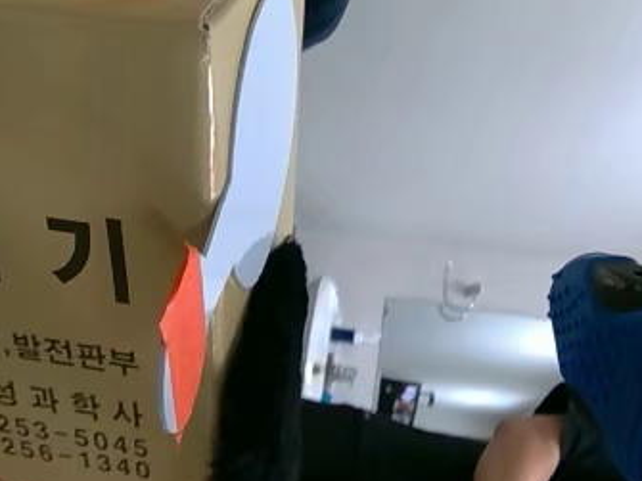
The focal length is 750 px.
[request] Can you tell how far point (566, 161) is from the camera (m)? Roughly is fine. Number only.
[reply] 1.9
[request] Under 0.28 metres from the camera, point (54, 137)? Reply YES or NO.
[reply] YES
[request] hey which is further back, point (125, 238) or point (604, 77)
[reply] point (604, 77)
